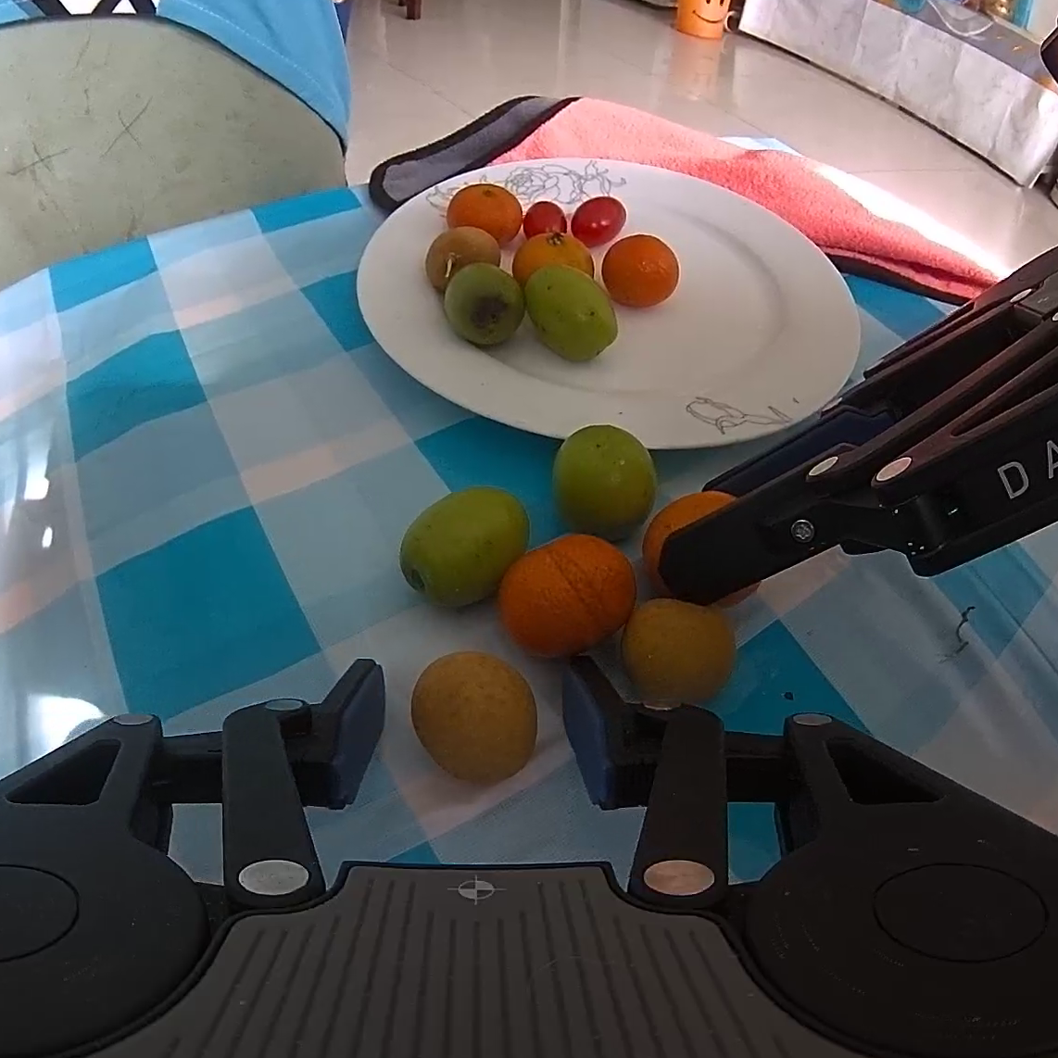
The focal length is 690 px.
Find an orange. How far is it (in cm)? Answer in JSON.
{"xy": [639, 269], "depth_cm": 24.4}
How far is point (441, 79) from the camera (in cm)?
138.6
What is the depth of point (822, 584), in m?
0.188
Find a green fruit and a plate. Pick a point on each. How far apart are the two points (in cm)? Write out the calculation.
Green fruit: pixel (572, 314), depth ~ 22.4 cm
Plate: pixel (752, 344), depth ~ 24.7 cm
Gap in the image plane ~ 7.4 cm
Depth gap = 24.7 - 22.4 = 2.3 cm
Straight-line distance = sqrt(gap in the image plane**2 + depth gap**2) = sqrt(7.4**2 + 2.3**2) = 7.7 cm
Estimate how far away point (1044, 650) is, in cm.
17.1
